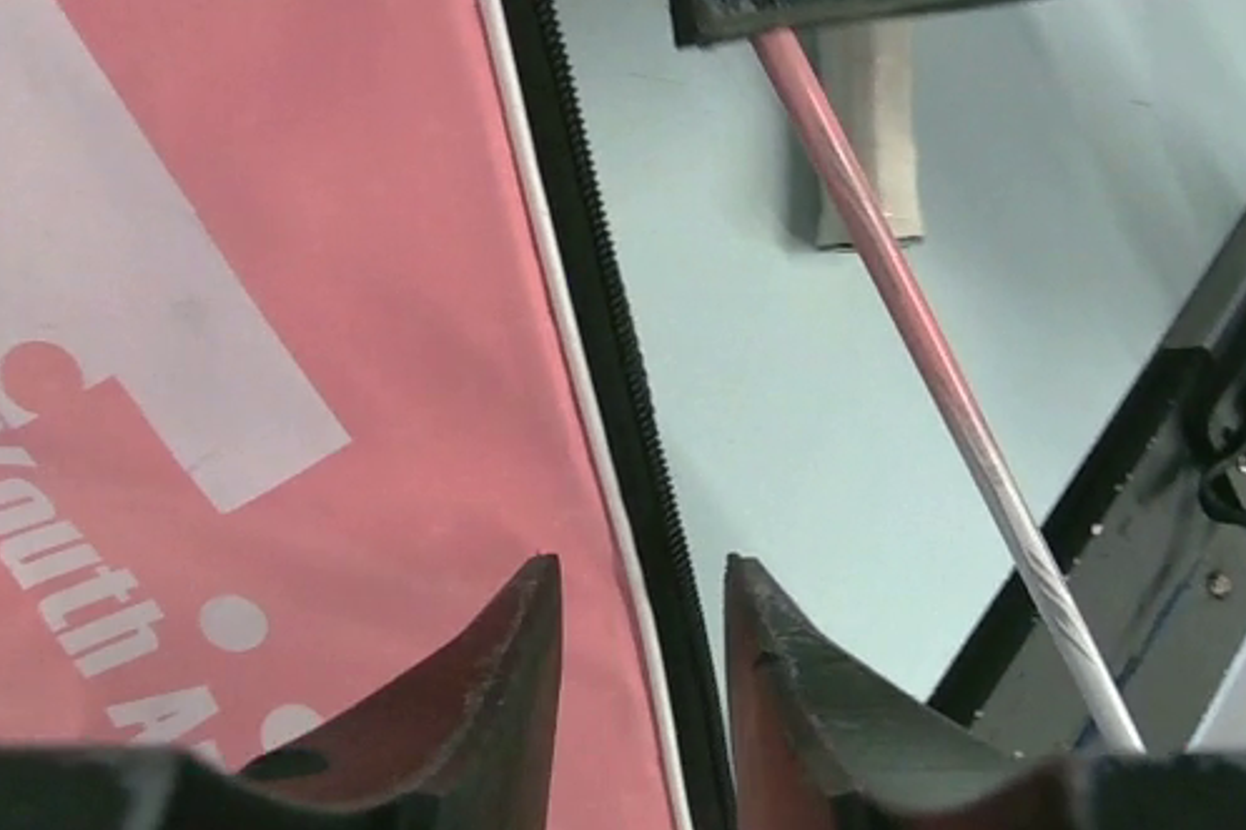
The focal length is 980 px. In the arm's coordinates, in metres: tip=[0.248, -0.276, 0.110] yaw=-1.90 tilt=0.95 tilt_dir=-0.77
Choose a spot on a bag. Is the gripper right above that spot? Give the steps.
Bag: at (241, 354)
Going straight down, the gripper lands at: (429, 517)
Offset right in the picture ≈ -0.047 m
Offset up in the picture ≈ 0.037 m
Picture right, in the arm's axes = (cos(yaw), sin(yaw)) = (cos(-1.90), sin(-1.90)) = (-0.323, -0.946)
Picture up, in the arm's axes = (-sin(yaw), cos(yaw)) = (0.946, -0.323)
Move = offset right * picture right + offset up * picture up = -0.047 * (-0.323, -0.946) + 0.037 * (0.946, -0.323) = (0.050, 0.033) m
Goal = tip + move = (0.248, -0.276) + (0.050, 0.033) = (0.298, -0.243) m
Distance to move = sqrt(0.050^2 + 0.033^2) = 0.060 m
Lined up (within 0.02 m)? 0.060 >= 0.02, so no
